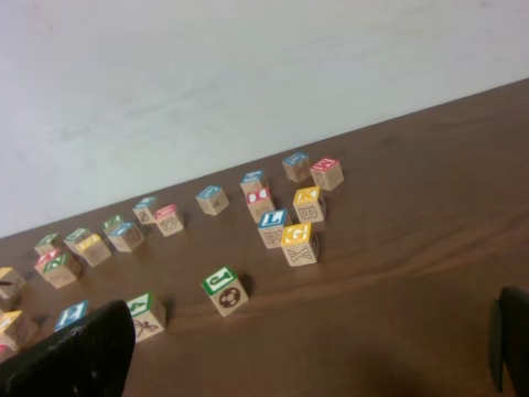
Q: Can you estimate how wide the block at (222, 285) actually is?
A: 2.9 centimeters.
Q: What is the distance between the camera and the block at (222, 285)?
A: 33.0 centimeters.
